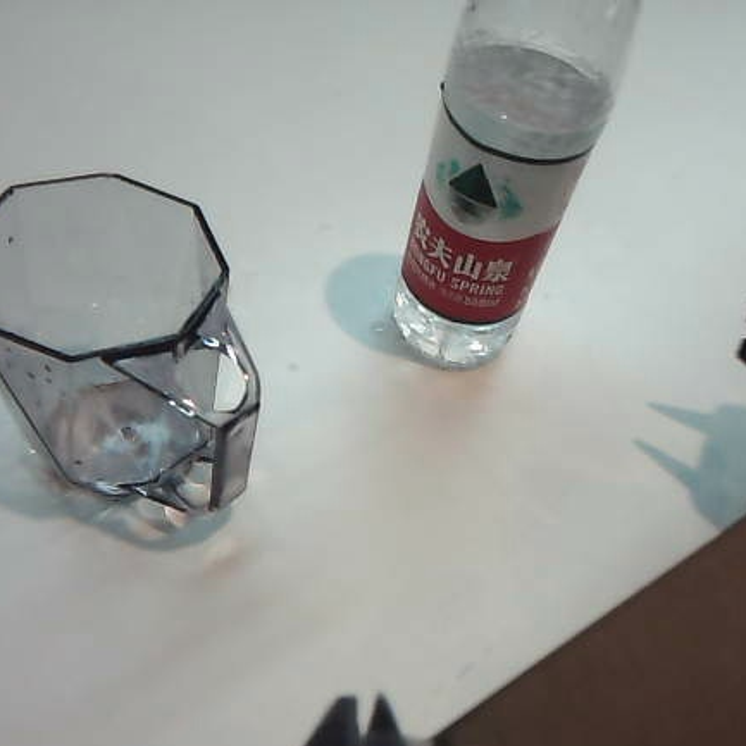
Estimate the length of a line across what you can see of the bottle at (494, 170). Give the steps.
True size ~ 5.7 cm
Edge pixels: (430, 153), (571, 192)
Size in the image = sqrt((571 - 430)**2 + (192 - 153)**2) = 146 px
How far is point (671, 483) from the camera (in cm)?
37.3
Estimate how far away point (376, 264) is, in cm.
41.4
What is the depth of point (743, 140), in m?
0.562
